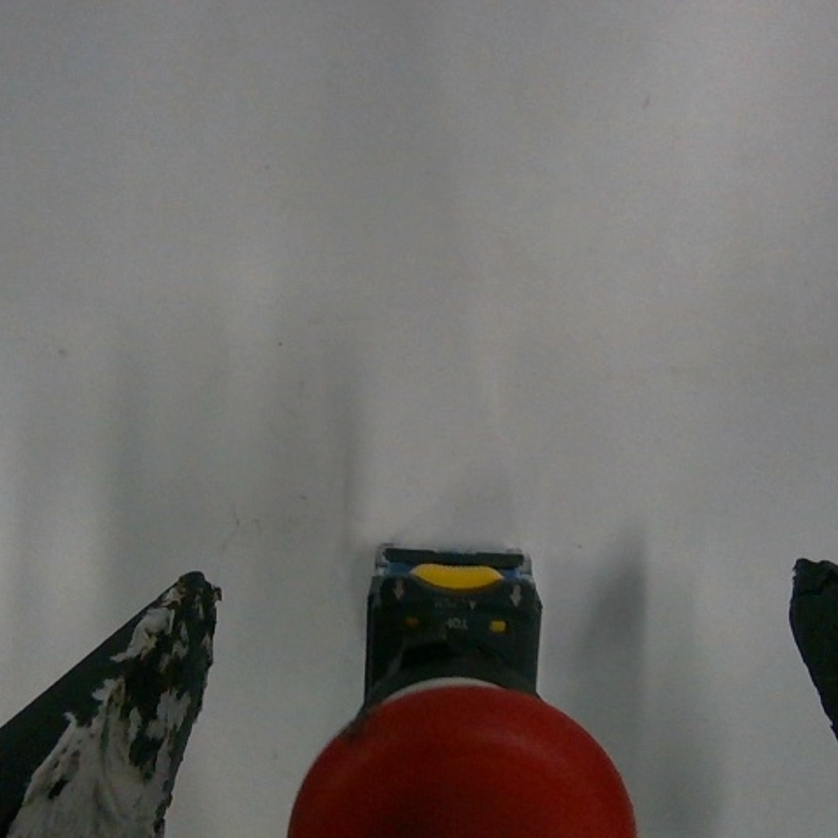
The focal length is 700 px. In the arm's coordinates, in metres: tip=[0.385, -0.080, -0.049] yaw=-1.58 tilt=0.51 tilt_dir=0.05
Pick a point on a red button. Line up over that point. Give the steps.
Red button: at (460, 777)
Going straight down, the gripper lands at: (501, 552)
Offset right in the picture ≈ -0.006 m
Offset up in the picture ≈ -0.011 m
Picture right, in the arm's axes = (cos(yaw), sin(yaw)) = (cos(-1.58), sin(-1.58)) = (-0.009, -1.000)
Picture up, in the arm's axes = (-sin(yaw), cos(yaw)) = (1.000, -0.009)
Move = offset right × picture right + offset up × picture up = -0.006 × (-0.009, -1.000) + (-0.011) × (1.000, -0.009) = (-0.011, 0.006) m
Goal = tip + move = (0.385, -0.080) + (-0.011, 0.006) = (0.374, -0.074) m
Distance to move = √((-0.011)² + 0.006²) = 0.013 m
Lined up before moving (within 0.02 m)? 0.013 < 0.02, so yes
